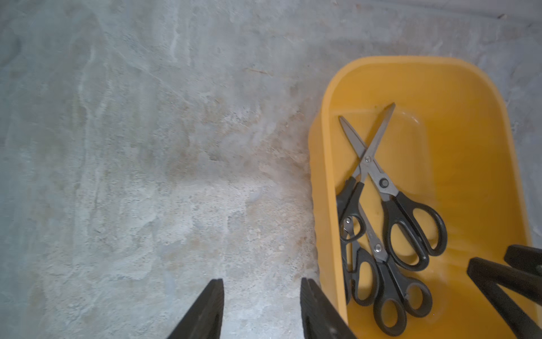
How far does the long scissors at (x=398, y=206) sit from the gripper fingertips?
17.9 centimeters.
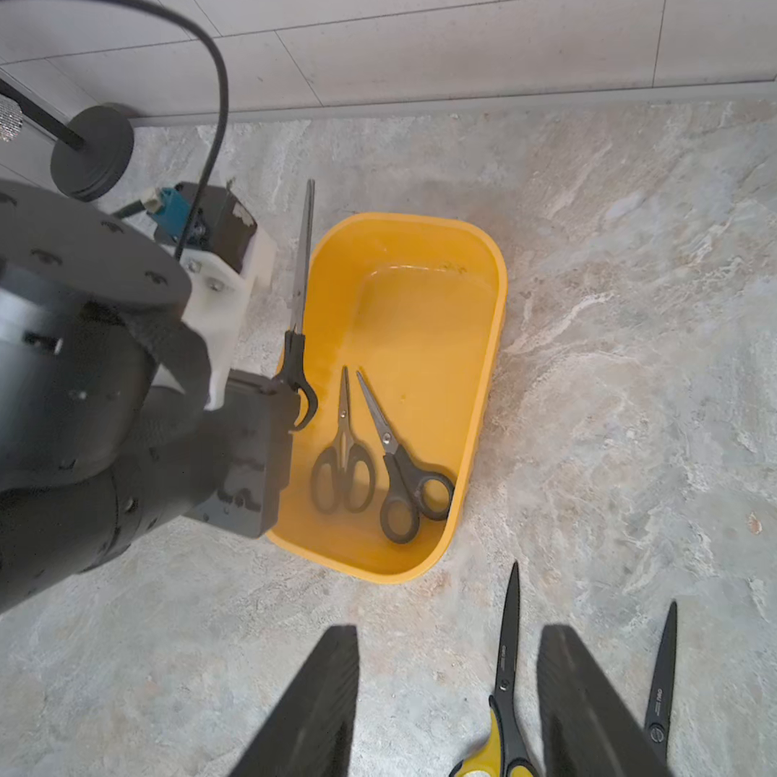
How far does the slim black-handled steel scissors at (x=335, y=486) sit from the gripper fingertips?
34.4 centimeters.
